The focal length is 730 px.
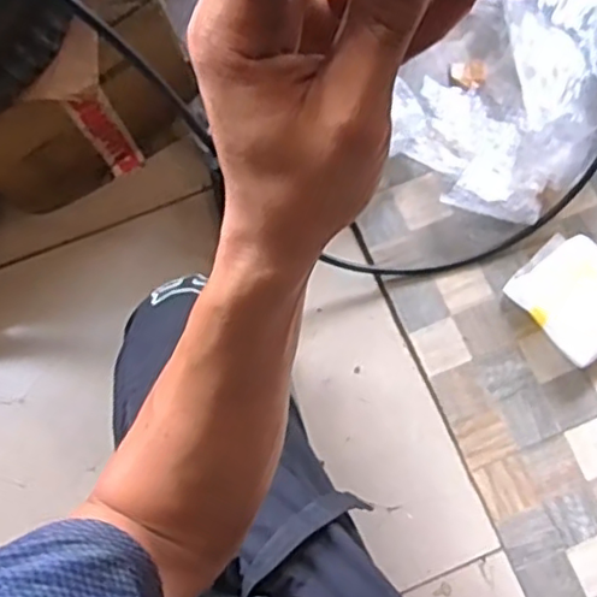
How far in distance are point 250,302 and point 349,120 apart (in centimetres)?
9.3

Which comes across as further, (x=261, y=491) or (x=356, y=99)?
(x=261, y=491)

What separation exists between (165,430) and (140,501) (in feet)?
0.159

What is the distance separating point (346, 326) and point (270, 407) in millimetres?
618

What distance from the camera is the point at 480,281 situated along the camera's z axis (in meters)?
0.984

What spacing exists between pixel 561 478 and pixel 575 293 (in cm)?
24.0

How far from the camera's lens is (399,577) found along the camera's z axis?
34.09 inches

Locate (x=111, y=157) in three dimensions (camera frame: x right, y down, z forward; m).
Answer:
(-0.251, -0.187, 1.040)

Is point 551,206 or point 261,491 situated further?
point 551,206

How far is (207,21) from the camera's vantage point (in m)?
0.244

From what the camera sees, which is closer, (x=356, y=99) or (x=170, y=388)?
(x=356, y=99)

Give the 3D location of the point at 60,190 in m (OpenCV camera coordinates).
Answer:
(-0.317, -0.140, 1.028)

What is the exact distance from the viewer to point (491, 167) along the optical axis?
1.012 meters

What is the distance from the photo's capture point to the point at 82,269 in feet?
3.528

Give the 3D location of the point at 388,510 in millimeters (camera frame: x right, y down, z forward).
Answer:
(113, 269, 895)

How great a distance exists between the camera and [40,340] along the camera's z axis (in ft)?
3.559

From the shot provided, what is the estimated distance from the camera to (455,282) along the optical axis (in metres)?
0.987

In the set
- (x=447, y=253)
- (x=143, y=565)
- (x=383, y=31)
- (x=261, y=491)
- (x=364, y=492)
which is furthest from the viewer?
(x=447, y=253)

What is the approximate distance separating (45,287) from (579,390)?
747 millimetres

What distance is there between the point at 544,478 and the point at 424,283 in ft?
0.989

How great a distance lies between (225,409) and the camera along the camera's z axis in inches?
13.97

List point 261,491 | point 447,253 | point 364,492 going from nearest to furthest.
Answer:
1. point 261,491
2. point 364,492
3. point 447,253

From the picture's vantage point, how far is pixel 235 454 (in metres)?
0.376
